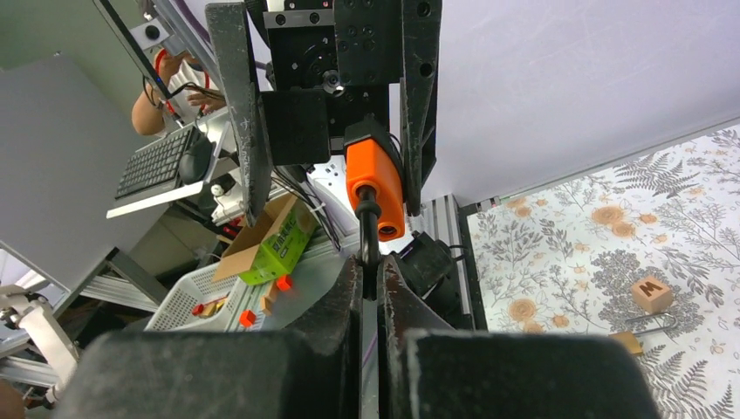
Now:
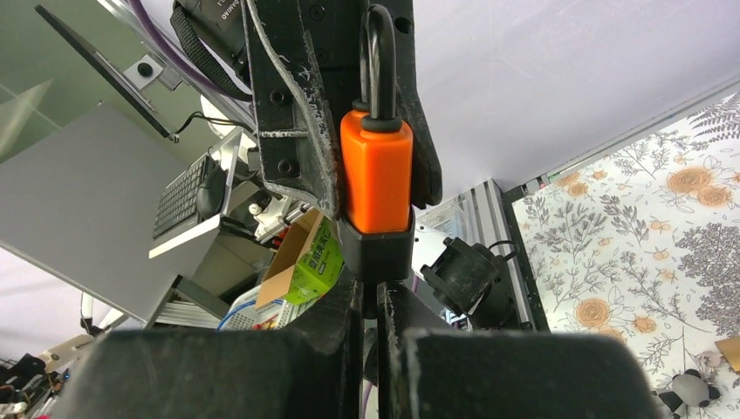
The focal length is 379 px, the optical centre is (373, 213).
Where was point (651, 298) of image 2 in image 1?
[568, 301]
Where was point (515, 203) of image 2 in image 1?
[469, 217]
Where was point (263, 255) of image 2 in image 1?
[206, 242]
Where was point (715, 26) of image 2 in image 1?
[640, 100]
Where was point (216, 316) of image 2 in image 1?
[150, 297]
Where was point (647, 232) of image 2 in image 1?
[571, 251]
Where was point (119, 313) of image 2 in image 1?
[41, 278]
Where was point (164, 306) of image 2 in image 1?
[92, 279]
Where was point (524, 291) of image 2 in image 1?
[468, 289]
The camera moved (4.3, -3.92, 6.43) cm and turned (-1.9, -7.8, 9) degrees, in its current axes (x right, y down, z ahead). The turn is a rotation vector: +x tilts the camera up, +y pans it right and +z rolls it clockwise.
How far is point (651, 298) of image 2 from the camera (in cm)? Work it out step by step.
Same point in image 1: (568, 301)
Lens distortion: small
Corrected for the turn = (568, 301) rotated by (1.9, 7.8, -9) degrees = (649, 257)
Shift in y = 257 − 298 = -41 px
Pixels from centre = 257 − 213 = 44 px
Depth = (focal length × move down − pixels from centre × move ahead) ÷ shift = (379 × (-3.92) − 44 × 6.43) ÷ (-41) = (-1485.68 − 282.92) ÷ (-41) = -1768.6 ÷ (-41) = 43.1 cm
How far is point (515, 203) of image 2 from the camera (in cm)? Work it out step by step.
Same point in image 1: (469, 217)
Lens distortion: small
Corrected for the turn = (469, 217) rotated by (1.9, 7.8, -9) degrees = (525, 184)
Shift in y = 184 − 203 = -19 px
Pixels from centre = 184 − 213 = -29 px
Depth = (focal length × move down − pixels from centre × move ahead) ÷ shift = (379 × (-3.92) − (-29) × 6.43) ÷ (-19) = (-1485.68 − (-186.47)) ÷ (-19) = -1299.21 ÷ (-19) = 68.4 cm
